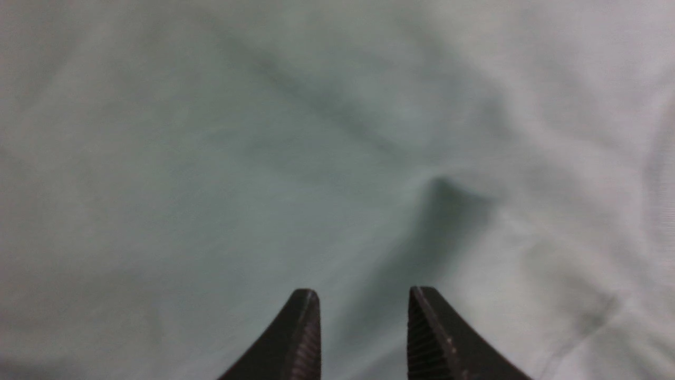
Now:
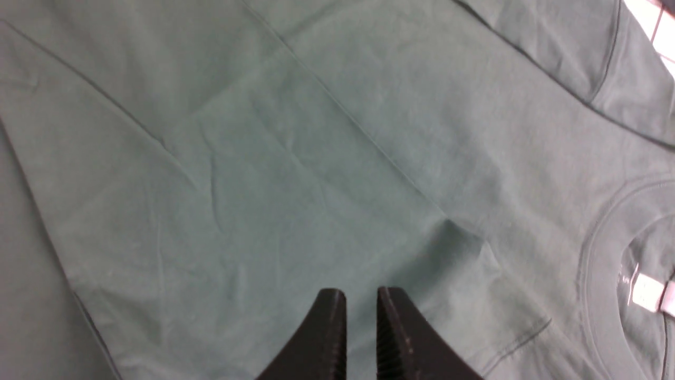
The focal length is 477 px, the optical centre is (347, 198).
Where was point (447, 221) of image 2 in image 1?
[439, 181]
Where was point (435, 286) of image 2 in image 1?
[437, 279]
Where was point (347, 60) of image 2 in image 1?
out of view
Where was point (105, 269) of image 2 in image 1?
out of view
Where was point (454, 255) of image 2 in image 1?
[457, 228]
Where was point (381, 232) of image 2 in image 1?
[344, 220]
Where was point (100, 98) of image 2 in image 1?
out of view
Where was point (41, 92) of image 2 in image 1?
out of view
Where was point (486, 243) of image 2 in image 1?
[502, 198]
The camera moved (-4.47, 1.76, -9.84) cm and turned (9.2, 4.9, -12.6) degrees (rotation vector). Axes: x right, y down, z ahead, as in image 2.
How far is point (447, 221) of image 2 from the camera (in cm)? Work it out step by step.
In image 1: (439, 181)
Lens distortion: small
Without the rotation = (439, 181) rotated by (-9.2, -4.9, 12.6) degrees = (391, 273)
Shift in x = 391 - 447 = -56 px
Pixels from centre = 391 - 347 = 44 px
Depth = (focal length × move right - pixels from centre × move ahead) / shift = (477 × (-4.47) - 44 × (-9.84)) / (-56) = (-2132.19 - (-432.96)) / (-56) = -1699.23 / (-56) = 30.3 cm
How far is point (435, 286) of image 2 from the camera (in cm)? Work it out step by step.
In image 1: (437, 279)
Lens distortion: small
Without the rotation = (437, 279) rotated by (-9.2, -4.9, 12.6) degrees = (370, 373)
Shift in y = 373 - 286 = 87 px
Pixels from centre = 373 - 198 = 175 px
Depth = (focal length × move down - pixels from centre × move ahead) / shift = (477 × 1.76 - 175 × (-9.84)) / 87 = (839.52 - (-1722)) / 87 = 2561.52 / 87 = 29.4 cm
